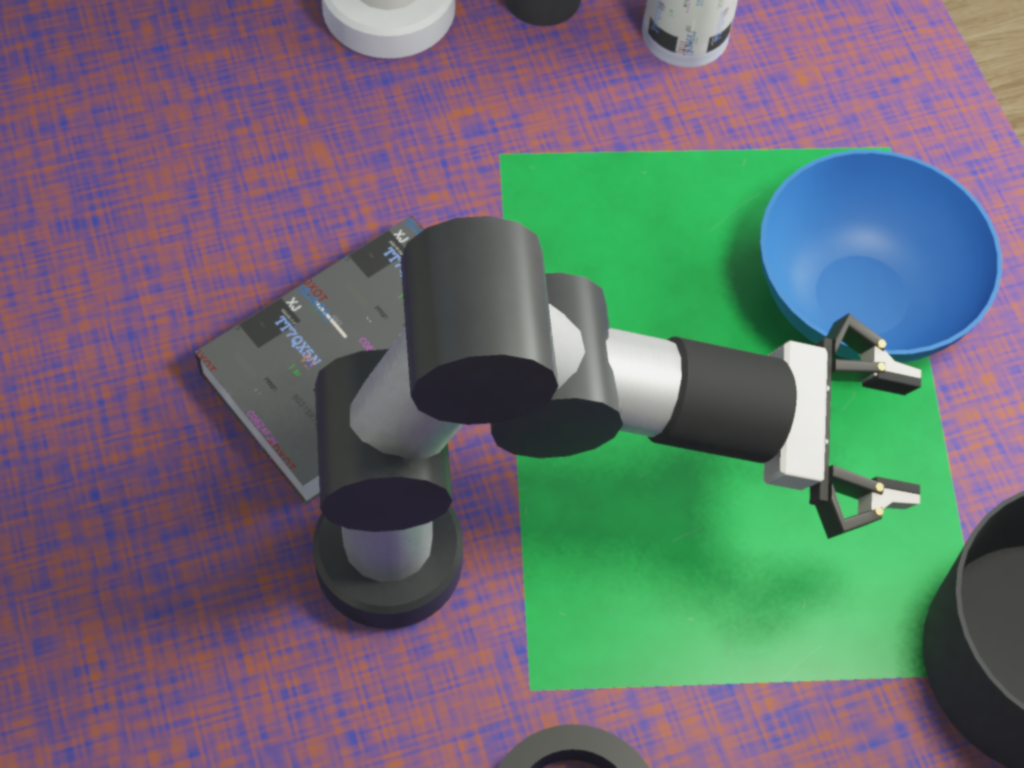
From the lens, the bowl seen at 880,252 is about 1314 mm away.
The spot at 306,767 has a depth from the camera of 1118 mm.
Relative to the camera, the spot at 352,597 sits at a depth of 1136 mm.
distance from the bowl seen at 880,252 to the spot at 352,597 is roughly 480 mm
